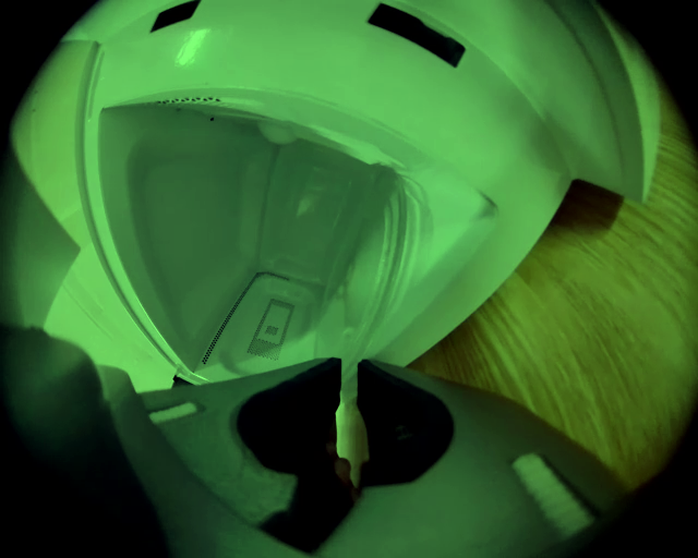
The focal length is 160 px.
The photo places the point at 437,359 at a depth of 10.0 centimetres.
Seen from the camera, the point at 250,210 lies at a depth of 24.3 centimetres.
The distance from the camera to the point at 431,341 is 8.6 centimetres.
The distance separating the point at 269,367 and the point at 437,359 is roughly 24.8 centimetres.
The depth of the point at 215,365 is 17.8 centimetres.
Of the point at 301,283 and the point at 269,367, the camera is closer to the point at 269,367.
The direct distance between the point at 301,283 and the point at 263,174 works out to 23.8 centimetres.
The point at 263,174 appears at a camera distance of 21.6 centimetres.
